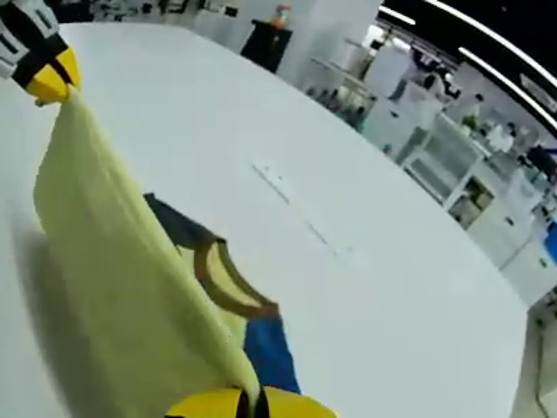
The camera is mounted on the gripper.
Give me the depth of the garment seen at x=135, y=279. 14.6 cm
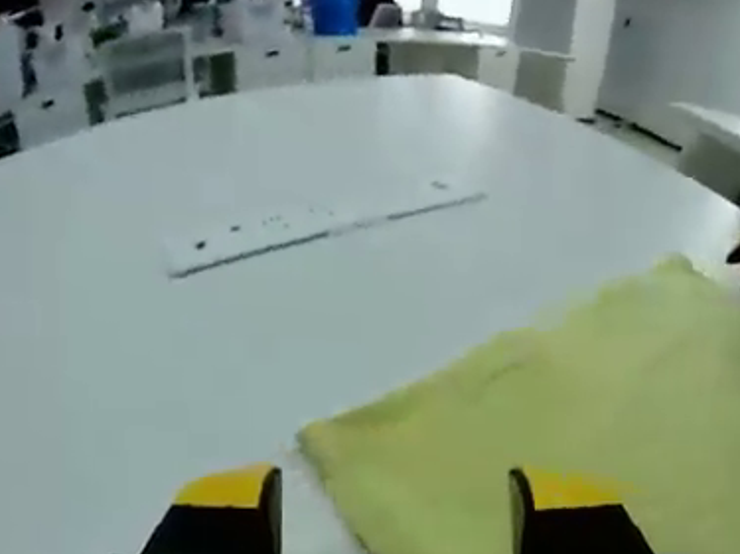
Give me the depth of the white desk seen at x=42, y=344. 22.4 cm
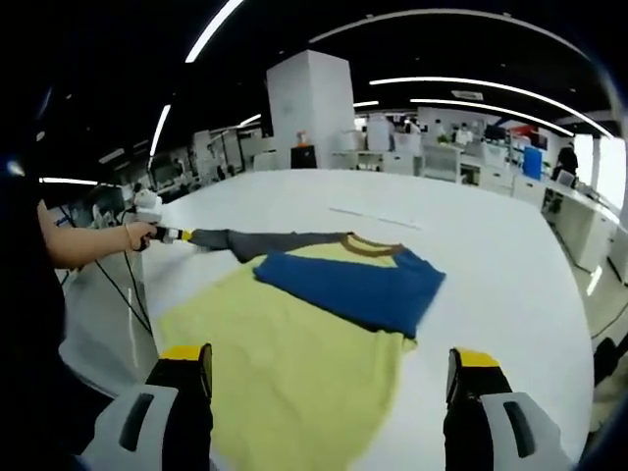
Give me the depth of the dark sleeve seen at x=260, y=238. 50.4 cm
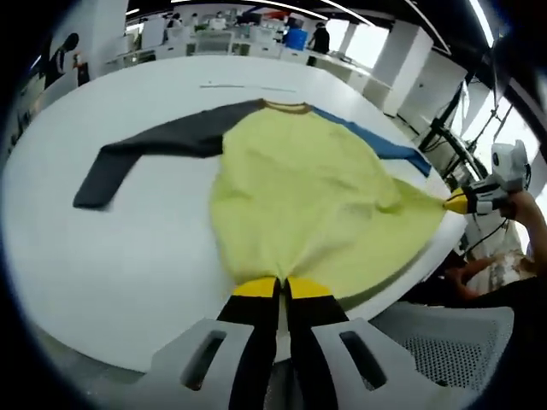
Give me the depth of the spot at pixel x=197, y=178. 21.5 cm
